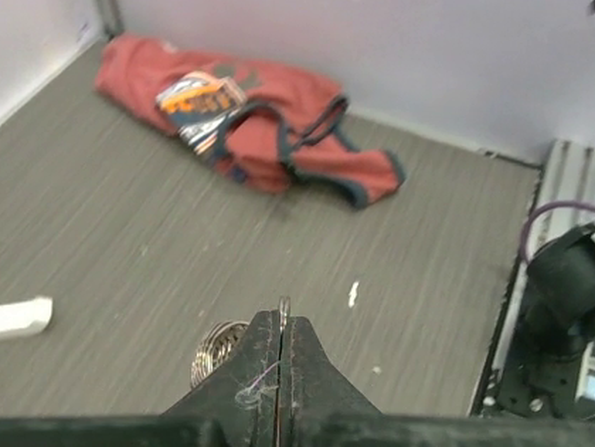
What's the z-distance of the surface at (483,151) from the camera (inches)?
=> 30.2 in
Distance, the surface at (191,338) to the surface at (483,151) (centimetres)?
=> 46.7 cm
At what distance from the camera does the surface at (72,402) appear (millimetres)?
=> 523 mm
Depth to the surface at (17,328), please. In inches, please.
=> 21.8 in
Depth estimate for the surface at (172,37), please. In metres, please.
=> 0.920 m
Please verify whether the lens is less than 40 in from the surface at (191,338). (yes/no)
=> yes
